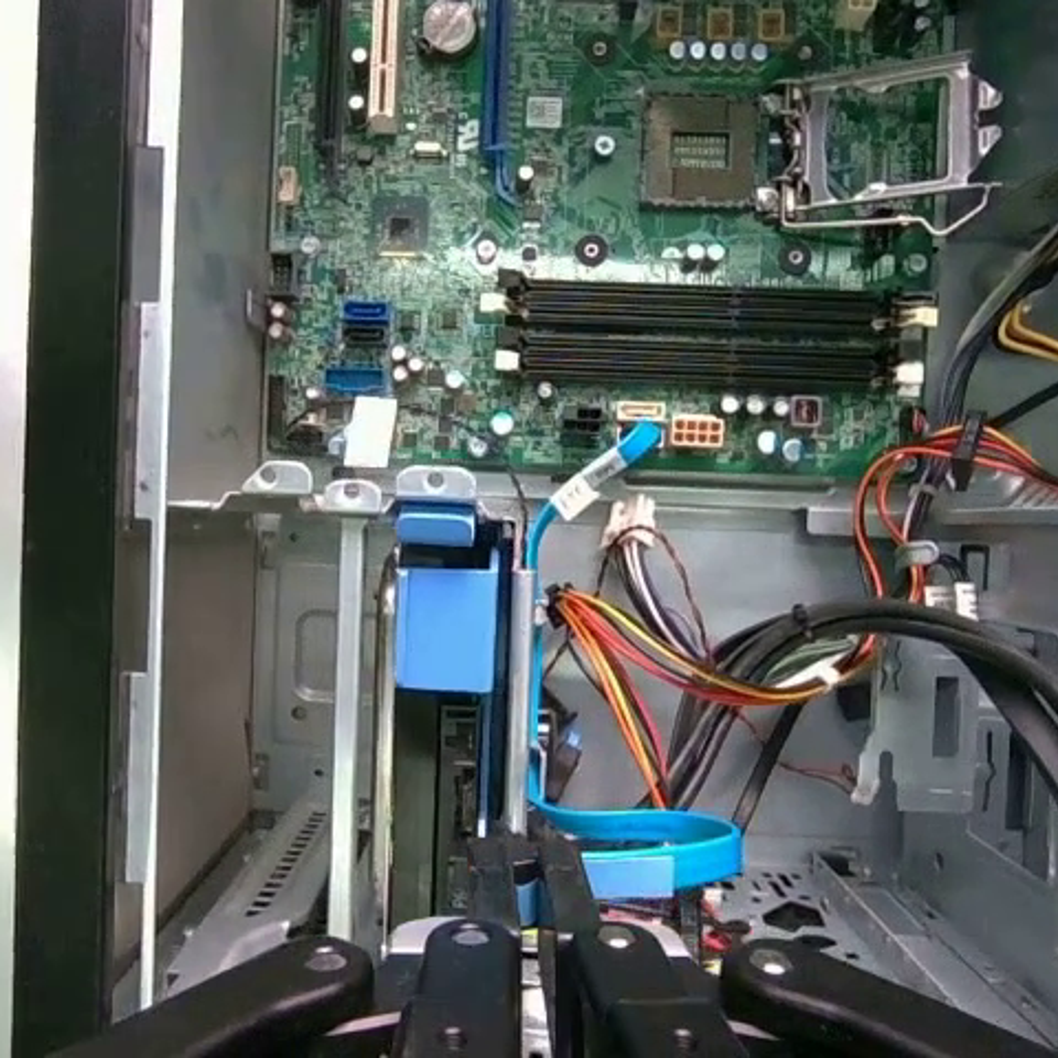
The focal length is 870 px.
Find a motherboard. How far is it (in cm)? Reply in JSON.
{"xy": [547, 241], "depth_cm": 32.2}
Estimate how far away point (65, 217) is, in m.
0.172
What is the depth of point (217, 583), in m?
0.292
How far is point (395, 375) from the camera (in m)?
0.315
